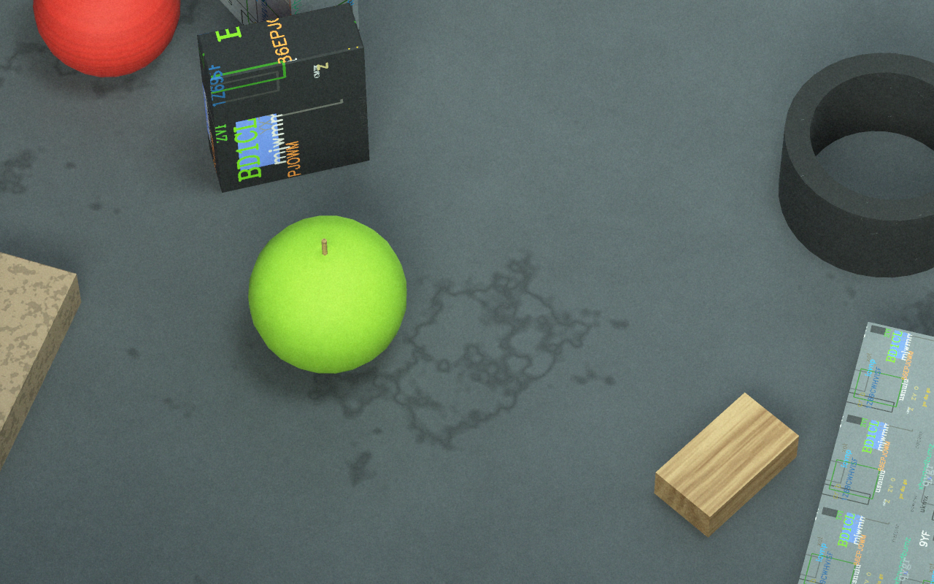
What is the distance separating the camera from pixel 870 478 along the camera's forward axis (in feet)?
5.609

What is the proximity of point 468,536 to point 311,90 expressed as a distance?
9.07 inches

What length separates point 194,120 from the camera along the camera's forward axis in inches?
73.13

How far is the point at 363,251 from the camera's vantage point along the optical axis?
1733mm

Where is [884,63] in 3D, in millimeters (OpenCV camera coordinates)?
(203, -112, 1814)

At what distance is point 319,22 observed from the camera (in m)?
1.774

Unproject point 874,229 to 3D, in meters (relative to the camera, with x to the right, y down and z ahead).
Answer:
(0.194, -0.030, 1.770)

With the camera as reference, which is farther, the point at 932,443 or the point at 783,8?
the point at 783,8

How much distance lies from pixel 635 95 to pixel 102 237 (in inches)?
10.86

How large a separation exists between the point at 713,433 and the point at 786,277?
11.0cm

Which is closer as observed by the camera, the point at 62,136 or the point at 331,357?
the point at 331,357

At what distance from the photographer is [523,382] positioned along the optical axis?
1.770 m

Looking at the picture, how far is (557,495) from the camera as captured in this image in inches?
68.31

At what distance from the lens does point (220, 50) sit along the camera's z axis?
5.791ft

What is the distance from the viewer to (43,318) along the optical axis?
176.1 centimetres

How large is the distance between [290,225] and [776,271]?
24.0 centimetres

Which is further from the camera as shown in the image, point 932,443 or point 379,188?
point 379,188
